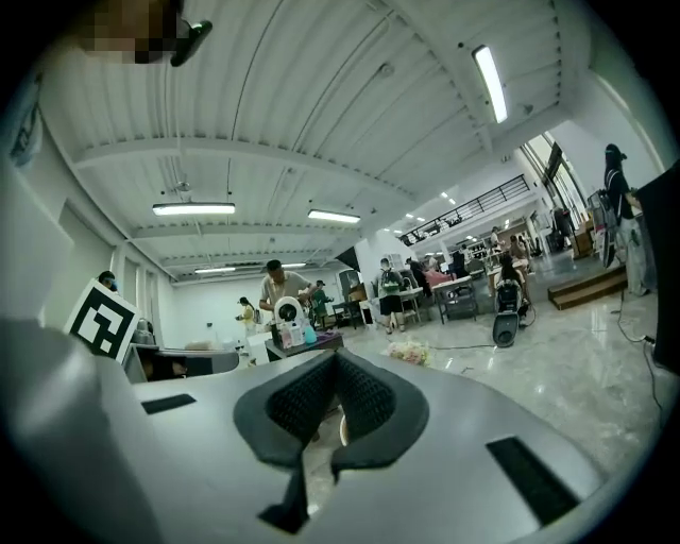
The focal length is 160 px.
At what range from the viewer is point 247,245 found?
3.870 meters

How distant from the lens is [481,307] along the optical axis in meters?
2.468

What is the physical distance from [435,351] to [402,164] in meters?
2.851

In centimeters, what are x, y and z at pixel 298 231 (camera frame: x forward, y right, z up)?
(355.7, -96.0, 95.0)

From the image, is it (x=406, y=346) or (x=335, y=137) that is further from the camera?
(x=335, y=137)

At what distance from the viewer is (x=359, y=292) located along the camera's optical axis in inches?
191.55

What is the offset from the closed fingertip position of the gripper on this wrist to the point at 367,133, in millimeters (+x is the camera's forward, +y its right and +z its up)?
(1481, 336, 1748)

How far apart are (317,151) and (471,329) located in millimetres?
3379

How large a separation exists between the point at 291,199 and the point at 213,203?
1265mm

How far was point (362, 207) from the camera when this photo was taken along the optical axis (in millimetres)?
3415

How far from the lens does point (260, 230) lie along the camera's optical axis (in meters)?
3.081

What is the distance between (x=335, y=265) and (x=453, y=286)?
12.781ft

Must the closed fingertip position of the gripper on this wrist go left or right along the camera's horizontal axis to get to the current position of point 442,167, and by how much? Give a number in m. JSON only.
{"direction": "right", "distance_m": 1.899}

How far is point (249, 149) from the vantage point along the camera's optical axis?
133.5cm

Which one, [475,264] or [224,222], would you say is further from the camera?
[475,264]

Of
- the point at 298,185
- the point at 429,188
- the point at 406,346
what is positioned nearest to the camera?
the point at 406,346

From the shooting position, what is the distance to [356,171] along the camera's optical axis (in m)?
2.249

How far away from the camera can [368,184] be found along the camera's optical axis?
2.373 meters

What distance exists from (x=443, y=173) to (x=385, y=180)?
4.148ft

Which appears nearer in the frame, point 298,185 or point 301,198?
point 298,185

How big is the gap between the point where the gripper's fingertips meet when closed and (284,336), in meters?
1.135

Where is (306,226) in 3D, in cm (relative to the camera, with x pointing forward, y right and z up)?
(370.2, -79.5, 108.7)

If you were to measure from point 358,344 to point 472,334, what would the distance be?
202.7 centimetres

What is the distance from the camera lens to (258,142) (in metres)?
1.395

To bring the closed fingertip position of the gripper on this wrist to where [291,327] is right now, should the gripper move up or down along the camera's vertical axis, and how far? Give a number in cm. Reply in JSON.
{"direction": "down", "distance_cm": 35.1}

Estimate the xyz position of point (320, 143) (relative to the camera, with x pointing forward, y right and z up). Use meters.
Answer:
(1.634, -0.237, 1.552)

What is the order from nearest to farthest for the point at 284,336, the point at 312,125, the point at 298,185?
1. the point at 284,336
2. the point at 312,125
3. the point at 298,185
